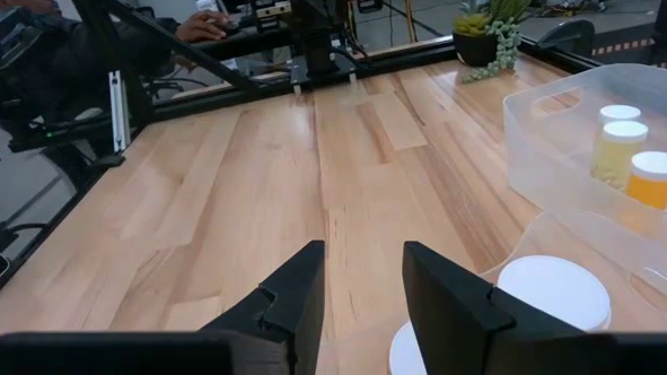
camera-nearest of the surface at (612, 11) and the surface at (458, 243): The surface at (458, 243)
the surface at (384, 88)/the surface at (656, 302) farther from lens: The surface at (384, 88)
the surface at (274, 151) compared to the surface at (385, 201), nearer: The surface at (385, 201)
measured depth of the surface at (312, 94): 67.8 centimeters
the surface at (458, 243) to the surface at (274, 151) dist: 29.2 centimeters
